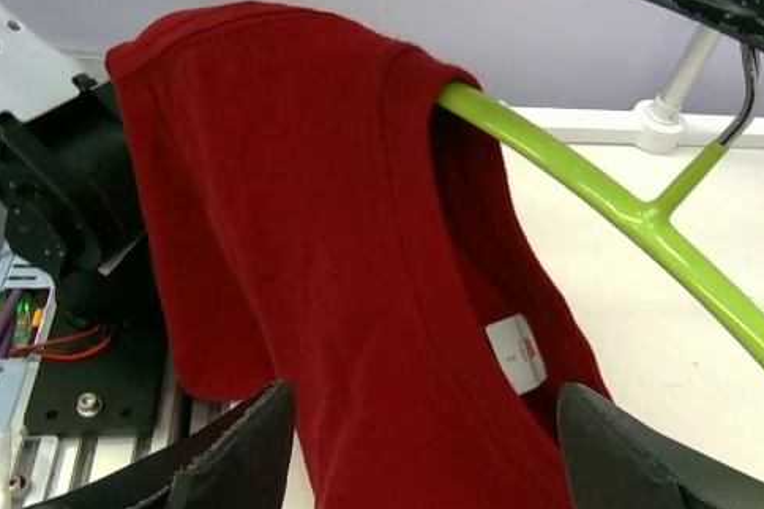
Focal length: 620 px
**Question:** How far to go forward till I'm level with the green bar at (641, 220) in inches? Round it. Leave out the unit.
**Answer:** 1

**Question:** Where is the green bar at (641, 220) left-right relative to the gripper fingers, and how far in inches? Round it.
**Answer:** 2 to the right

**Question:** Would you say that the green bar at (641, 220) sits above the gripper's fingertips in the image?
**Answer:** yes

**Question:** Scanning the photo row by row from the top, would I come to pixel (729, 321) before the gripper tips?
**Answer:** yes

